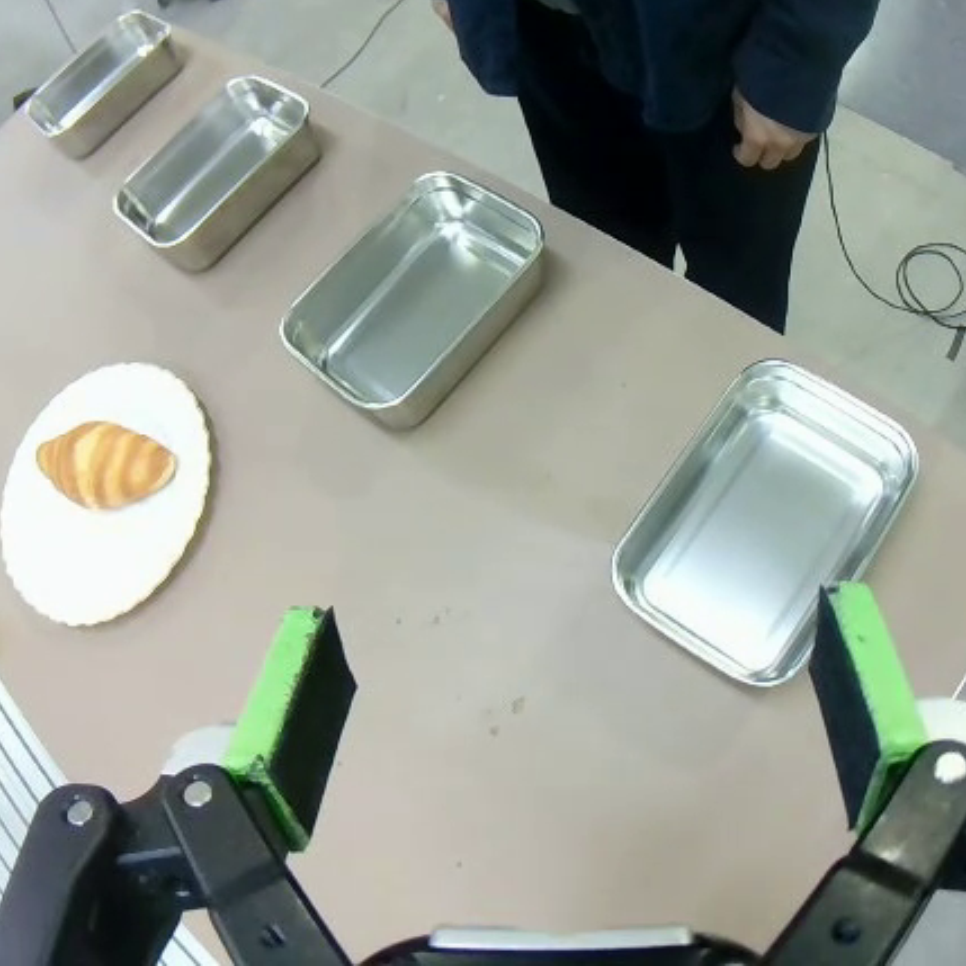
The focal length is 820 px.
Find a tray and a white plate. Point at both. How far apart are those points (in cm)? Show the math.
Tray: at (406, 311), depth ≈ 62.2 cm
White plate: at (82, 566), depth ≈ 57.0 cm
Gap in the image plane ≈ 32.9 cm
Depth gap = 62.2 - 57.0 = 5.2 cm
Total distance = √(gap in the image plane² + depth gap²) = √(32.9² + 5.2²) = 33.3 cm
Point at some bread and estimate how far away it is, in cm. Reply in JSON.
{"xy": [100, 464], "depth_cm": 56.5}
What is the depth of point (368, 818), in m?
0.478
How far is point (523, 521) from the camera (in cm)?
54.3
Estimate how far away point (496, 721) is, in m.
0.494
